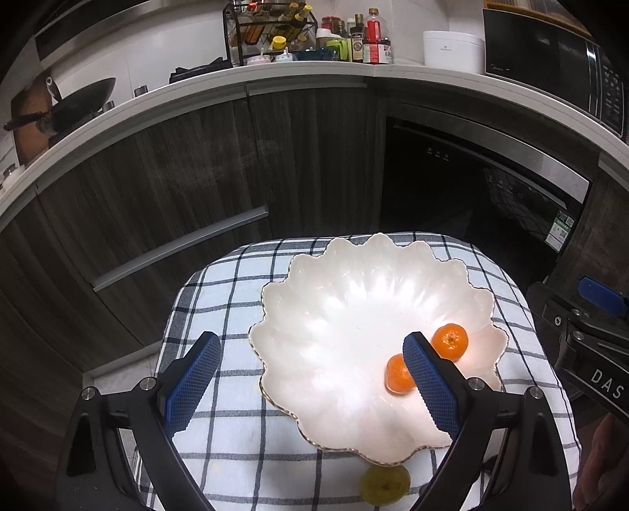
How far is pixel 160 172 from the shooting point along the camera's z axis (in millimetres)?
449

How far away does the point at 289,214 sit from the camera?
0.714m

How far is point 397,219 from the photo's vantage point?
2.568ft

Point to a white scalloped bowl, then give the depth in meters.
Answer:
(354, 298), 0.330 meters

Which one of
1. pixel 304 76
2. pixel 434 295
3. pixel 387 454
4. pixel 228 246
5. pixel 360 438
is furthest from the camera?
pixel 228 246

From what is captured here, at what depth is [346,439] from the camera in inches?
6.91

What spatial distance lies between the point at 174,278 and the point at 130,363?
492 mm

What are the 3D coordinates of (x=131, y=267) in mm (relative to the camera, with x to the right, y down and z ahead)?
(-496, -2, 533)

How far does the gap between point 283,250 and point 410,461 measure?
37.4 cm

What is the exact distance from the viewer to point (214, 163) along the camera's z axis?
1.671 feet

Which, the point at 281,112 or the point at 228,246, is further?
the point at 228,246

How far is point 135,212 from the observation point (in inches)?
18.31

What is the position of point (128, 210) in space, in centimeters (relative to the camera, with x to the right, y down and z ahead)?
(-44.5, -13.8, 45.2)

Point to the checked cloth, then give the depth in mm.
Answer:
(220, 298), 350 mm

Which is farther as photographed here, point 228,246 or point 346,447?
point 228,246

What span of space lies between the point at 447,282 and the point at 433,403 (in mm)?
258

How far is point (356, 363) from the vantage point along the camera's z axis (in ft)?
0.868

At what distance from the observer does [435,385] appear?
0.074 m

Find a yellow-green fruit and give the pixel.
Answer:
(384, 487)

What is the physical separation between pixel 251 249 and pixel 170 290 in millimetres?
395
